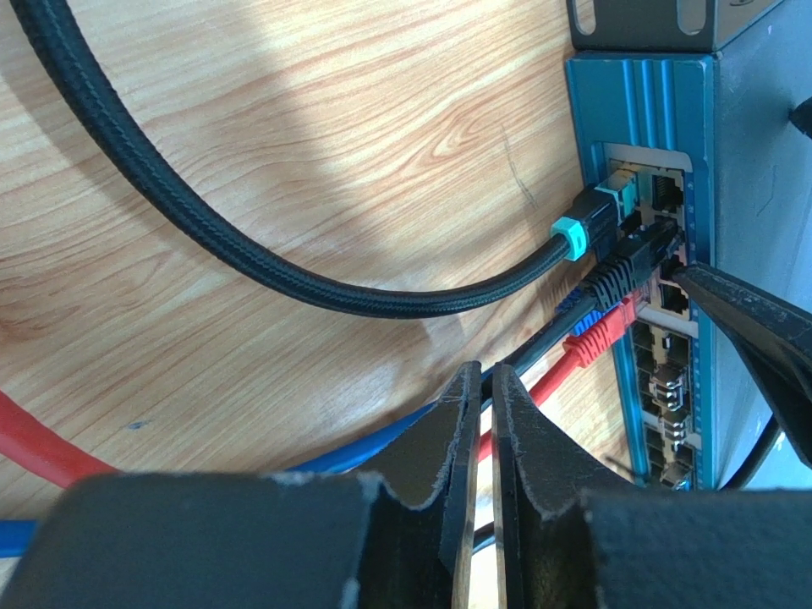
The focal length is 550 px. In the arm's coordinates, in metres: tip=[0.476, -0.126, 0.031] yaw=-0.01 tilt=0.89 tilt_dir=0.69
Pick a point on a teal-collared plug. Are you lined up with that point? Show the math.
Teal-collared plug: pixel (589, 228)
Where the gripper would land if it went straight down: (446, 359)
Gap right in the image ≈ 0.036 m
Gap up in the image ≈ 0.037 m
Image right, in the arm's axes = (cos(yaw), sin(yaw)) = (cos(-0.01), sin(-0.01)) = (1.000, -0.010)
Image up, in the arm's axes = (-sin(yaw), cos(yaw)) = (0.010, 1.000)
Move = gap right * image right + gap up * image up = 0.036 * (1.000, -0.010) + 0.037 * (0.010, 1.000) = (0.036, 0.037) m
New position = tip + move = (0.476, -0.126) + (0.036, 0.037) = (0.512, -0.089) m
Length of the move = sqrt(0.036^2 + 0.037^2) = 0.052 m
Lined up (within 0.02 m)? 0.052 >= 0.02, so no
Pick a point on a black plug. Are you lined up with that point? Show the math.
Black plug: pixel (632, 260)
Where the gripper would land if it went straight down: (446, 359)
Gap right in the image ≈ 0.046 m
Gap up in the image ≈ 0.028 m
Image right, in the arm's axes = (cos(yaw), sin(yaw)) = (cos(-0.01), sin(-0.01)) = (1.000, -0.010)
Image up, in the arm's axes = (-sin(yaw), cos(yaw)) = (0.010, 1.000)
Move = gap right * image right + gap up * image up = 0.046 * (1.000, -0.010) + 0.028 * (0.010, 1.000) = (0.046, 0.028) m
New position = tip + move = (0.476, -0.126) + (0.046, 0.028) = (0.522, -0.098) m
Length of the move = sqrt(0.046^2 + 0.028^2) = 0.054 m
Lined up (within 0.02 m)? 0.054 >= 0.02, so no
